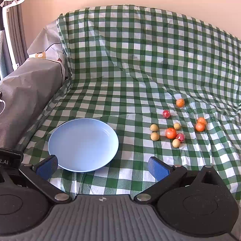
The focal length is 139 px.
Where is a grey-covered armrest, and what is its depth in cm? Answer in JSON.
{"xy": [21, 96], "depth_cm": 36.9}
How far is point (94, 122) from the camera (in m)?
0.429
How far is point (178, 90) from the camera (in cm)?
58.6
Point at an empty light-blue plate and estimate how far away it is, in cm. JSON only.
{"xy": [83, 144], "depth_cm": 38.1}
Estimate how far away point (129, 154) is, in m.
0.361
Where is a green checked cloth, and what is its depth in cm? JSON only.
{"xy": [141, 64], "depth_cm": 61.6}
